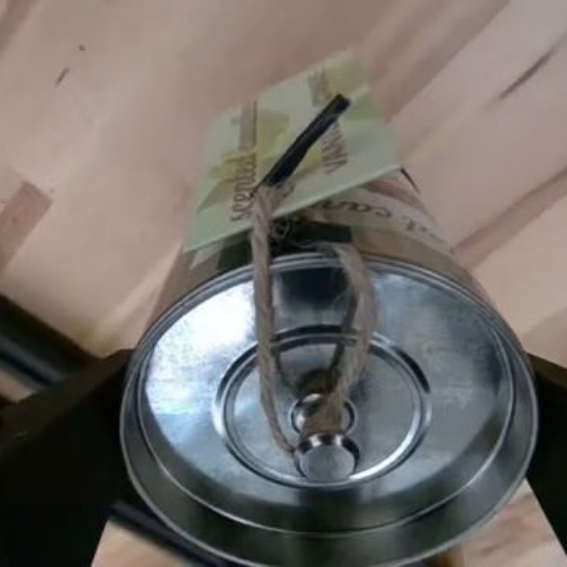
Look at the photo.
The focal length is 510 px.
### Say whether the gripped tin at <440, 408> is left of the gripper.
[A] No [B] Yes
[A]

